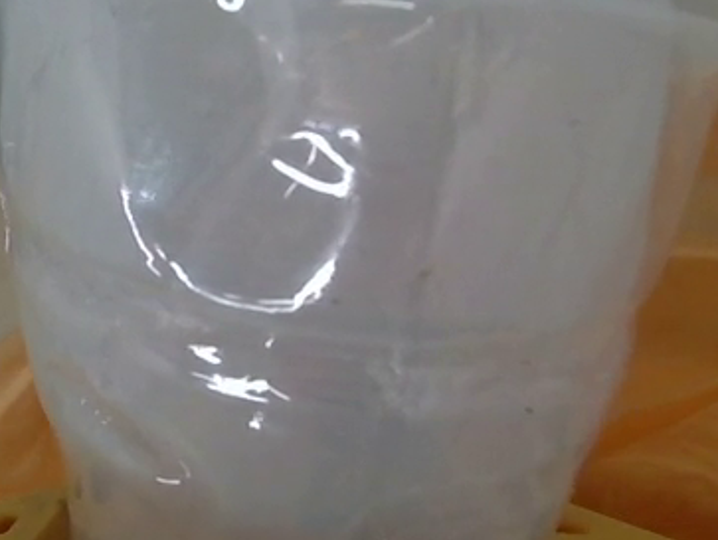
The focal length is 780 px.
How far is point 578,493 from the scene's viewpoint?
307mm

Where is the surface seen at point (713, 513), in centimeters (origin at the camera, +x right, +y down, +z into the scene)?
(12.2, 8.4, 28.8)

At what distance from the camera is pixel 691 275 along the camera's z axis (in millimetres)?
187

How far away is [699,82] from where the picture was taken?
0.137m

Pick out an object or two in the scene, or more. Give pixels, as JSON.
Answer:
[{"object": "clear bottle", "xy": [331, 268]}]

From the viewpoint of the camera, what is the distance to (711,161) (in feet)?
0.494

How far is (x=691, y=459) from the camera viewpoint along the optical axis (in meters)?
0.265

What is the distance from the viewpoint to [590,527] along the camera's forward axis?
83 millimetres

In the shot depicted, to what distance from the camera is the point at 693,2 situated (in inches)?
13.80

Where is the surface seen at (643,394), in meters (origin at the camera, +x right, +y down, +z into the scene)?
(0.082, 0.036, 0.237)

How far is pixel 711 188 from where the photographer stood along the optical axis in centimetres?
15.8
